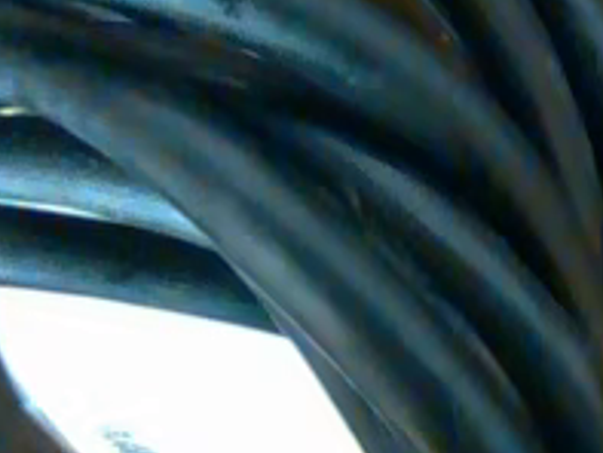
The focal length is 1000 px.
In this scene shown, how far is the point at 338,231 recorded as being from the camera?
75mm

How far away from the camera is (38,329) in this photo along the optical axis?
10.8 cm

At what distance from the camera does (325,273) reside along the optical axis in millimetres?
75

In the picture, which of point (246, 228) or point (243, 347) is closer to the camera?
point (246, 228)

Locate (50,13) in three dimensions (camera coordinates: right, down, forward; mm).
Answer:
(-18, -16, 82)

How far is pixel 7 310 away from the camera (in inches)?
4.24

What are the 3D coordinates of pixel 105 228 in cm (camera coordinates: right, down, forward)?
(-1.6, 0.0, 8.9)

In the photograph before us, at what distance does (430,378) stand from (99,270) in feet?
0.098

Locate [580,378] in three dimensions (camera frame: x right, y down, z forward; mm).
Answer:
(22, 12, 77)

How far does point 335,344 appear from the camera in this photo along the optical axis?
0.076 meters

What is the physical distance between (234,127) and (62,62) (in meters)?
0.014

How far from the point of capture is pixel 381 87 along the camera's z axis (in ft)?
0.239

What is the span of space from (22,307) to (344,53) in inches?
1.97

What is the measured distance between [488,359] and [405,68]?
24 mm

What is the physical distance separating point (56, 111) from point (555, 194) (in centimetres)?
3.8

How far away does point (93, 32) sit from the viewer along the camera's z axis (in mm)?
80

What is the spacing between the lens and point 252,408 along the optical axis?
10.5 centimetres

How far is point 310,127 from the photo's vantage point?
0.249ft

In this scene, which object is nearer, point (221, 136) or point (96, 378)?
point (221, 136)
